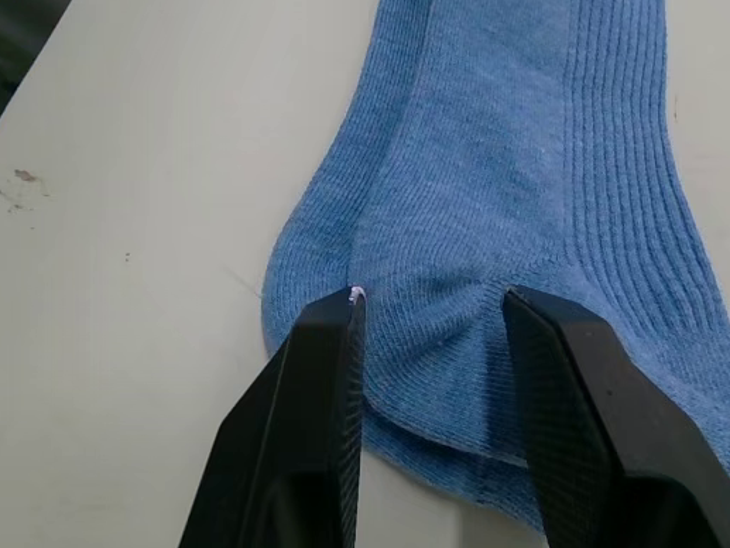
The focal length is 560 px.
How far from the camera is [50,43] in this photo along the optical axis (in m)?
0.12

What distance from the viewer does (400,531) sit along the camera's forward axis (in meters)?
0.10

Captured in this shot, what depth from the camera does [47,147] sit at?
110mm

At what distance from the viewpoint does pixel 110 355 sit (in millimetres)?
100

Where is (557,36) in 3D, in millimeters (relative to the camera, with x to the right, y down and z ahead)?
(52, -64, 143)

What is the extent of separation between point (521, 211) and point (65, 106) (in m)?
0.10

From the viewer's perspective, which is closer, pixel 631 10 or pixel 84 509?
pixel 84 509

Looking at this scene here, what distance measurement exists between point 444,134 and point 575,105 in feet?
0.14

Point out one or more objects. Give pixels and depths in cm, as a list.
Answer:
- blue cloth (506, 164): 12.1 cm

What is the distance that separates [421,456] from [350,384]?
31mm

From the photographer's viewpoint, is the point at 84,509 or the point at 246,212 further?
the point at 246,212

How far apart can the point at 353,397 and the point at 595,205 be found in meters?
0.08

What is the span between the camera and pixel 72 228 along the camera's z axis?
10.6 cm

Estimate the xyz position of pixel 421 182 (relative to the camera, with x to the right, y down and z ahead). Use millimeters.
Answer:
(12, -19, 113)

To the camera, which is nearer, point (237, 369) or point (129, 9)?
point (237, 369)

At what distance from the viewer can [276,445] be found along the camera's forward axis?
0.209 feet

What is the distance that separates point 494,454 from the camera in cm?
9.3

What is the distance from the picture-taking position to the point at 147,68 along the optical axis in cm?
12.1
